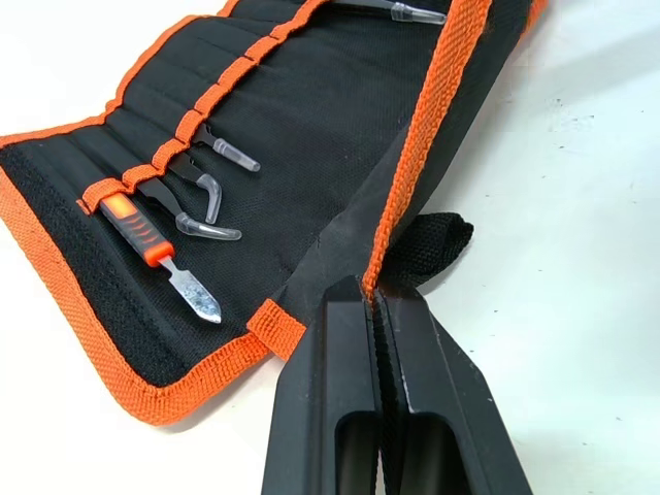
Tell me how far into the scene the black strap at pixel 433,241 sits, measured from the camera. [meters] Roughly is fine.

That's 0.11 meters.

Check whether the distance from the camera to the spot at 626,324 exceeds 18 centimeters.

nope

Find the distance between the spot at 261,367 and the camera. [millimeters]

Roughly 113 millimeters from the viewpoint.

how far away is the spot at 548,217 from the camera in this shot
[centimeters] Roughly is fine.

Estimated at 11 centimeters.

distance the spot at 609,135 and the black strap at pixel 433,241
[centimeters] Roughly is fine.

Estimated: 6 centimeters.

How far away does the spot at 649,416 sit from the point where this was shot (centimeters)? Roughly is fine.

It's 8 centimeters away.

